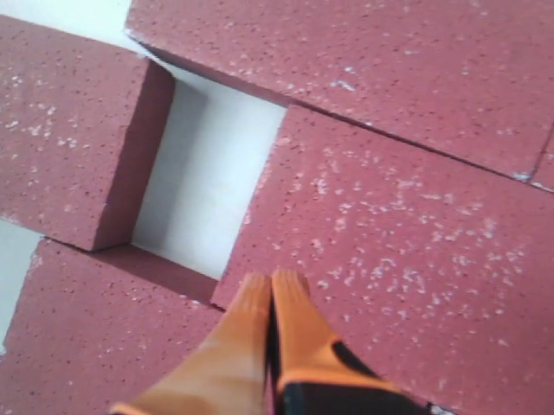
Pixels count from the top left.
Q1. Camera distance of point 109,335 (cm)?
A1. 24.9 cm.

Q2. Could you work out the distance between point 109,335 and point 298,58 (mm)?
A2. 190 mm.

